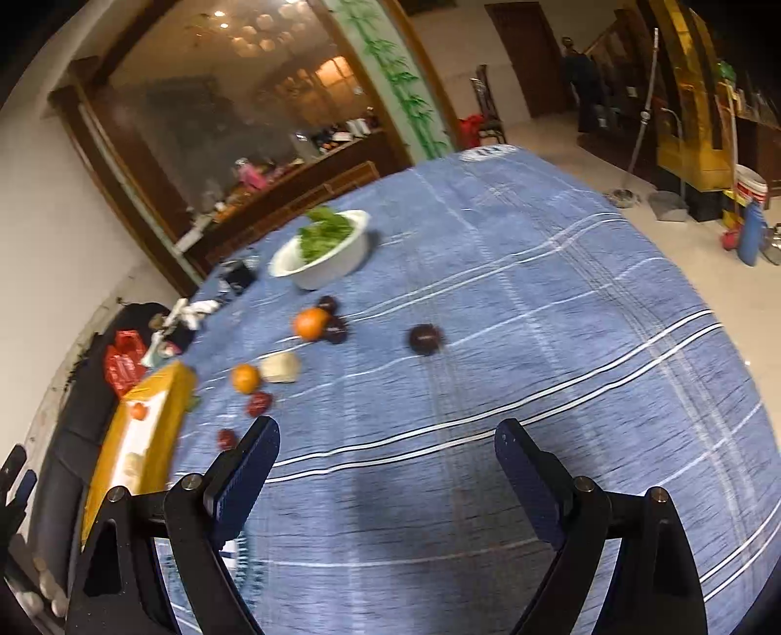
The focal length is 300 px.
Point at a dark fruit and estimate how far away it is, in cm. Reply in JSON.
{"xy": [424, 338], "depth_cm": 22.7}
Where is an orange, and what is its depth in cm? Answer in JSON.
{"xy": [245, 378], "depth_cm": 28.7}
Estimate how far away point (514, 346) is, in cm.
20.6
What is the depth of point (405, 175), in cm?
55.7
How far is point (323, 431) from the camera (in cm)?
23.0
